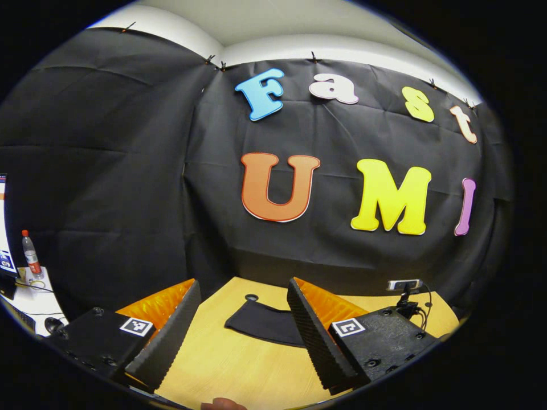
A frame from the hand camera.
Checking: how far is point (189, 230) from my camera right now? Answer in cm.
The depth is 78.6 cm.

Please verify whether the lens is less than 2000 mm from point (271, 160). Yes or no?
Yes

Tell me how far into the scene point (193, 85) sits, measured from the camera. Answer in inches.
I'd say 27.9 in.

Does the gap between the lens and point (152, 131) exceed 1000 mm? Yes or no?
No

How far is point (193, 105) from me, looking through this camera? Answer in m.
0.746 m, roughly.

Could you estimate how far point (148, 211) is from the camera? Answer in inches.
24.6 in, roughly.

